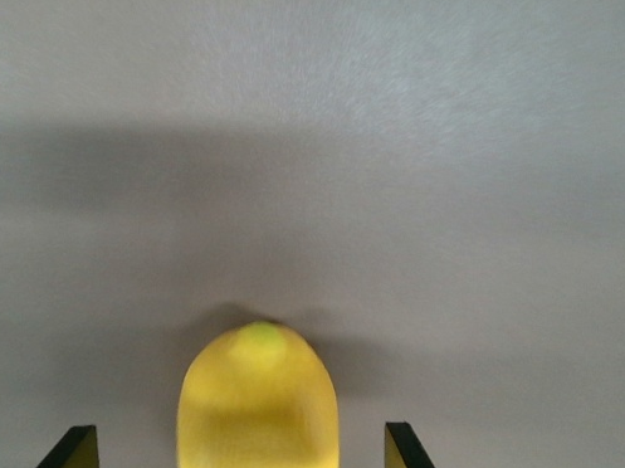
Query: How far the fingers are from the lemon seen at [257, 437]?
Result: approximately 0.006 metres
